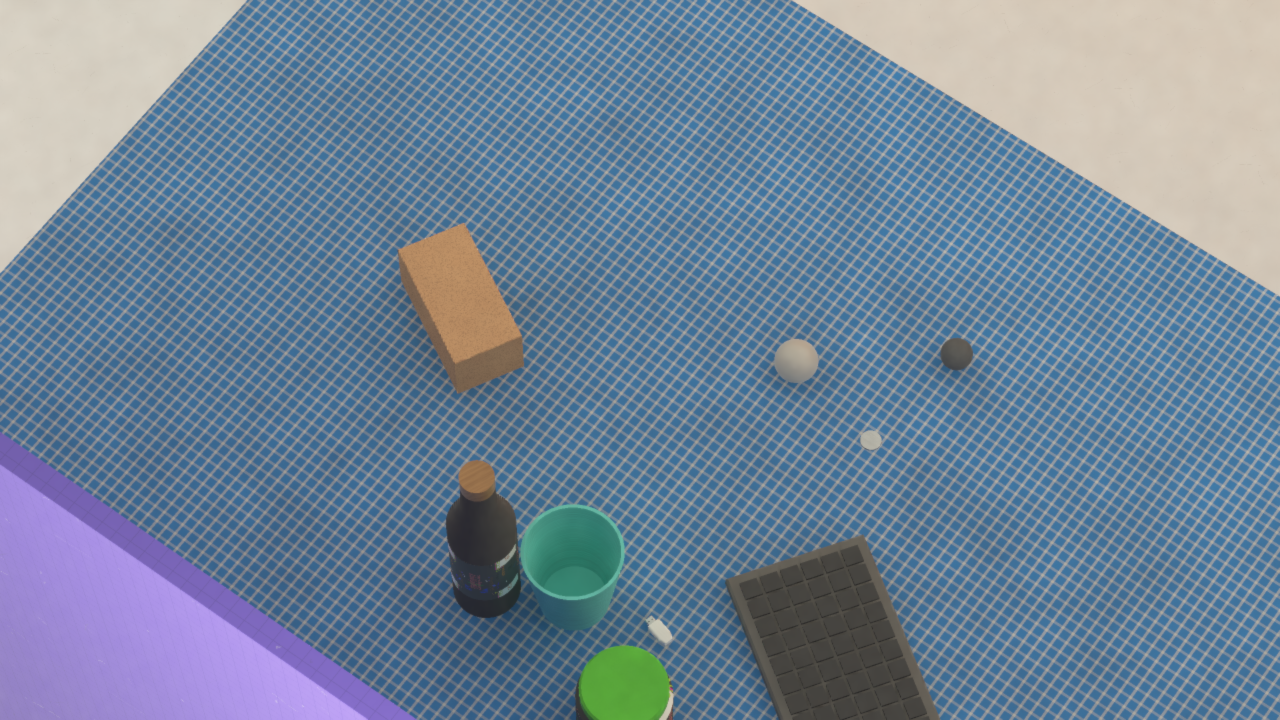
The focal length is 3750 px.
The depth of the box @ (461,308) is 11.0 ft.
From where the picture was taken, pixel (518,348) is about 11.0 ft away.
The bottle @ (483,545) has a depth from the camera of 10.4 ft.
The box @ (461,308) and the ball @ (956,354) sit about 1.5 ft from each other.
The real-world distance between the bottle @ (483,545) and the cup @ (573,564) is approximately 0.5 ft.
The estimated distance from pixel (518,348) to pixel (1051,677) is 1.8 ft.
